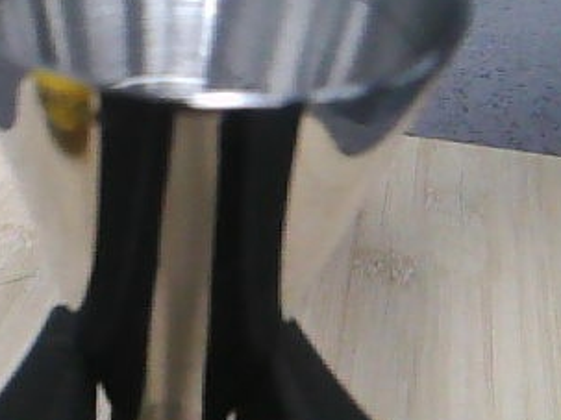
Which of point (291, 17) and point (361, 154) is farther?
point (291, 17)

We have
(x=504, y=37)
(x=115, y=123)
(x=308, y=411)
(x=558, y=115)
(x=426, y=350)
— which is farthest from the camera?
(x=504, y=37)

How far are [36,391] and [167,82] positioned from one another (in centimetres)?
3.8

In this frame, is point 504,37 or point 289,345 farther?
point 504,37

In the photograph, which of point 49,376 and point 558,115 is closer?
point 49,376

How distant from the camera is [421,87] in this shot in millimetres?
79

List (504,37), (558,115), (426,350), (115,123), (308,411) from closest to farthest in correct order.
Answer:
1. (115,123)
2. (308,411)
3. (426,350)
4. (558,115)
5. (504,37)

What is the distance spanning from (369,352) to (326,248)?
0.183 m

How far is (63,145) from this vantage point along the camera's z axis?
0.069 meters

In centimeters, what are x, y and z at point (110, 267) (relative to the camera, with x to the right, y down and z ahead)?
(-1.5, 0.5, 8.2)

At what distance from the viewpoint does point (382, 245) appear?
31.1 centimetres

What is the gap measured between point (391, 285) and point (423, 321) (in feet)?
0.055

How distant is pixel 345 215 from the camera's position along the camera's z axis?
0.088m

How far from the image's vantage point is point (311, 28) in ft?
0.344

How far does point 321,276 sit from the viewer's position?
295 mm

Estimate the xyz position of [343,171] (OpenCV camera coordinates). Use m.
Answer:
(0.005, -0.003, 0.078)

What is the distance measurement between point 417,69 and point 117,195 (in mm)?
27

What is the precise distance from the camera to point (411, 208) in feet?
1.080

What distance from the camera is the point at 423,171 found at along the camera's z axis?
0.348 meters

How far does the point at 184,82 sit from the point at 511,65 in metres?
0.388

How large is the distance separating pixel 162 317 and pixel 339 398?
0.82 inches

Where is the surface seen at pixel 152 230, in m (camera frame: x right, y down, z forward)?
(-0.011, 0.002, 0.076)

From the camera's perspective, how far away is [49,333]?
0.103 meters
